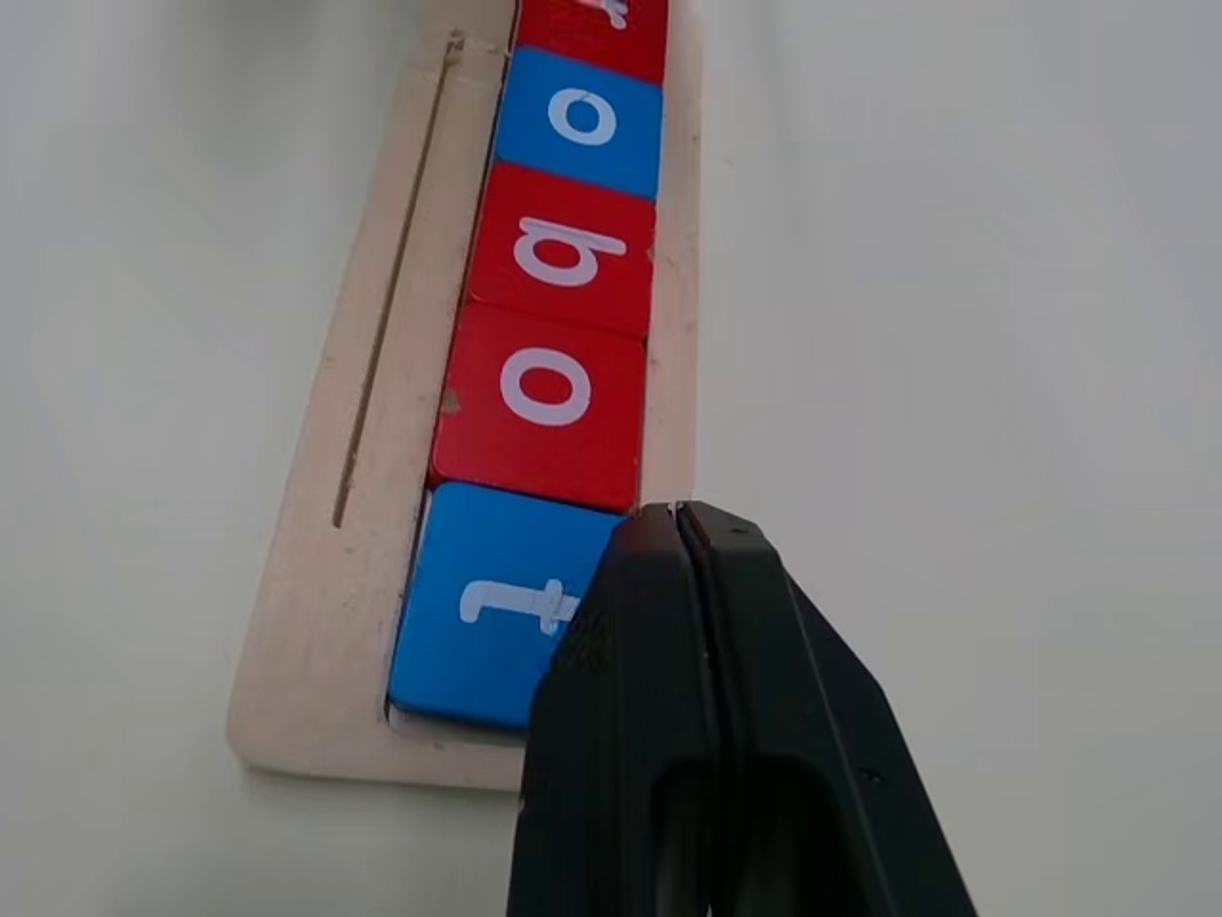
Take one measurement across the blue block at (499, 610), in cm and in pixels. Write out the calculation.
Real span ≈ 3.2 cm
Edges: (471, 719), (529, 499)
Span in pixels = √((529 - 471)² + (719 - 499)²) = 228 px
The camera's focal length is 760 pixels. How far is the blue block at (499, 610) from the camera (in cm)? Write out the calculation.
Depth = focal length × real span / span in pixels = 760 × 3.2 / 228 = 10.7 cm
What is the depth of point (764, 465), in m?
0.139
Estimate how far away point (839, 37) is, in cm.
19.7
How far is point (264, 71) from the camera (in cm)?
14.4
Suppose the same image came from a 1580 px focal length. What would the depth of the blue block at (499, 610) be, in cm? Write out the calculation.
Depth = focal length × real span / span in pixels = 1580 × 3.2 / 228 = 22.2 cm
